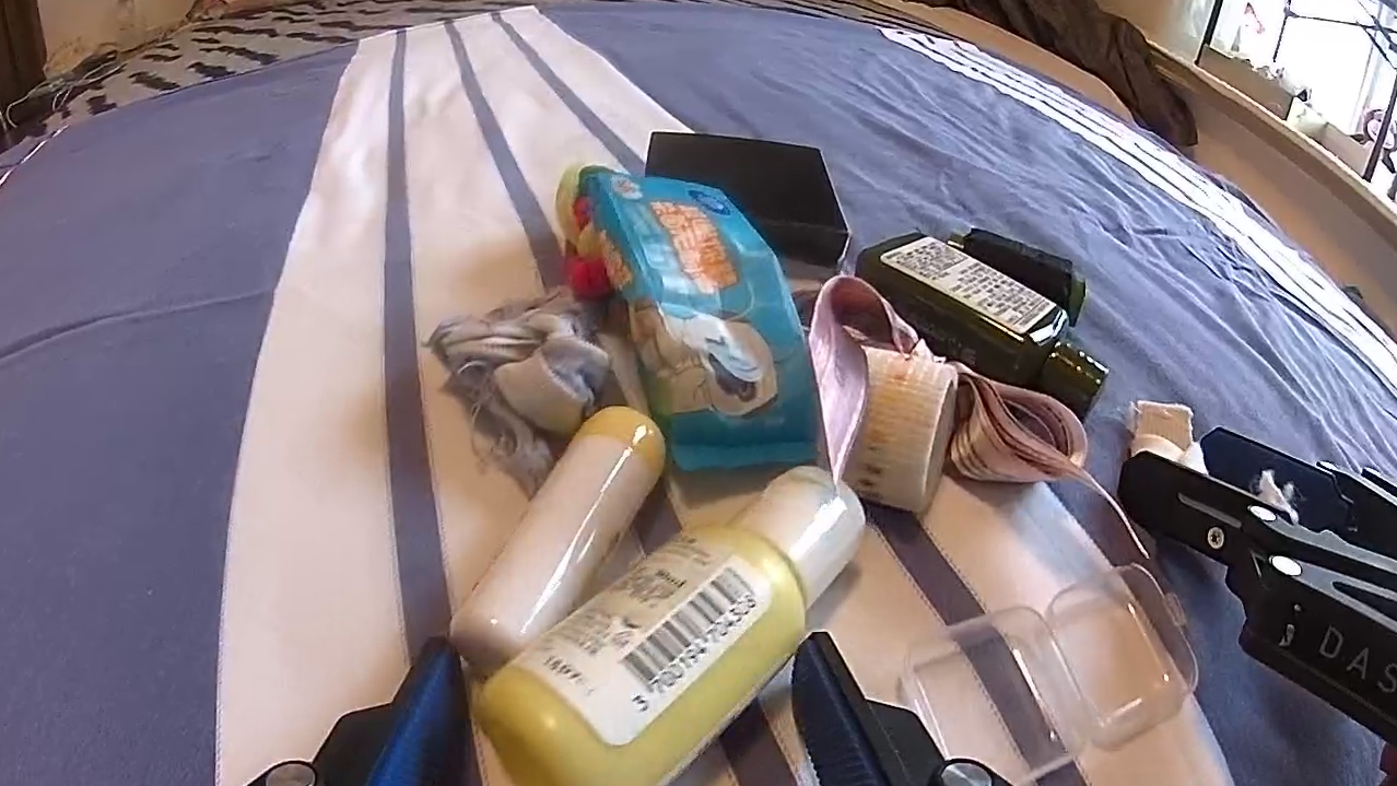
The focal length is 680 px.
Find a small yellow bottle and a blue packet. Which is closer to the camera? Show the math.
Small yellow bottle: at (638, 680), depth ~ 9.4 cm
Blue packet: at (717, 329), depth ~ 14.9 cm
Compare the depths: 9.4 < 14.9
Closer to the camera: small yellow bottle
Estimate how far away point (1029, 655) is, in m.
0.119
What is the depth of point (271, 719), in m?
0.111
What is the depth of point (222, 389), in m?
0.177
